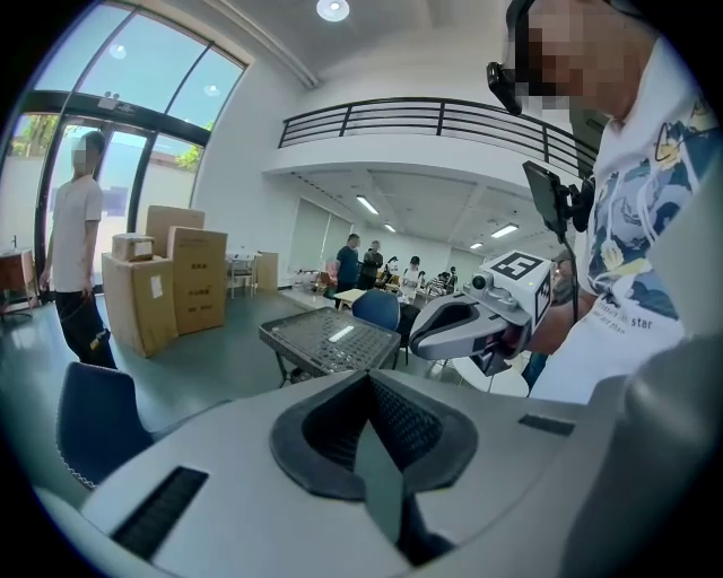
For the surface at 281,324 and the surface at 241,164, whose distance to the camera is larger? The surface at 241,164.
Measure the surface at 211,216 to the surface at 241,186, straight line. 0.82 metres.
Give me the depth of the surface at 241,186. 2.66 metres.
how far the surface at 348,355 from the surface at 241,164 3.91 metres.
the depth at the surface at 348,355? 0.80 metres.
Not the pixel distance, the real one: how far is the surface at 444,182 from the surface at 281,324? 3.25 metres.
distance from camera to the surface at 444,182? 2.57 metres.
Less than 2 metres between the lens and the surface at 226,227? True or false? False.
